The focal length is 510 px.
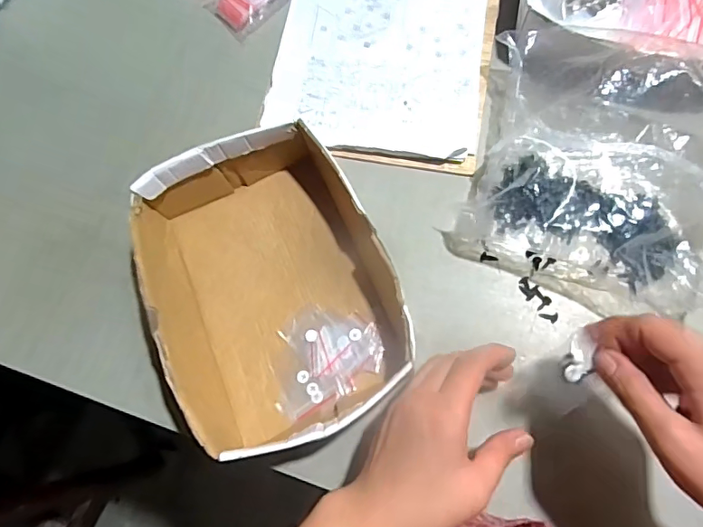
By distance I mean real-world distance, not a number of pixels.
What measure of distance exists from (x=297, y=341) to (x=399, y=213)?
0.145m

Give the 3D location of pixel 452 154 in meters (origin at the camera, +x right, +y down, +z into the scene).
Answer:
(0.099, -0.106, 0.472)

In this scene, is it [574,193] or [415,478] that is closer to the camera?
[415,478]

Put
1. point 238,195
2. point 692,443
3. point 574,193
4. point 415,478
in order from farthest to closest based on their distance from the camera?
point 238,195 > point 574,193 > point 415,478 > point 692,443

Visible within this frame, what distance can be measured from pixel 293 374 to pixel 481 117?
0.988ft

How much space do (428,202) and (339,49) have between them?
0.197 m

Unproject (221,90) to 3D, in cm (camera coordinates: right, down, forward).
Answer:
(-13.6, -18.4, 53.7)

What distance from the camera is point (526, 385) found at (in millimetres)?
422

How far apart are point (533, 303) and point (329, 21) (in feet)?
1.183

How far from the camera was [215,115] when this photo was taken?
1.743 ft

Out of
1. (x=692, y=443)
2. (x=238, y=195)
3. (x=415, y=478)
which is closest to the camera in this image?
(x=692, y=443)

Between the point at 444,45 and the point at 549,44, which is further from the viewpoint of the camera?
the point at 444,45

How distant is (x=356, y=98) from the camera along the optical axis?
50.6 centimetres

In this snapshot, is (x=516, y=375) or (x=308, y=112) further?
(x=308, y=112)

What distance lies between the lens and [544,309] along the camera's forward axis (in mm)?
434

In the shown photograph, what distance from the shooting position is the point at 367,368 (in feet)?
1.411

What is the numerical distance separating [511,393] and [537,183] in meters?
0.176

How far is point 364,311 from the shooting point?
1.464ft

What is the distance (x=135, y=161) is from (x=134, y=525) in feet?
3.221

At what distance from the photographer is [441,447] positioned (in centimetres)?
31.5

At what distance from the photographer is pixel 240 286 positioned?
1.548 ft

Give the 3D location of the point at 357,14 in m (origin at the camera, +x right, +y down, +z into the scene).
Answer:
(0.008, -0.270, 0.528)

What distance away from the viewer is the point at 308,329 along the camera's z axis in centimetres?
45.0
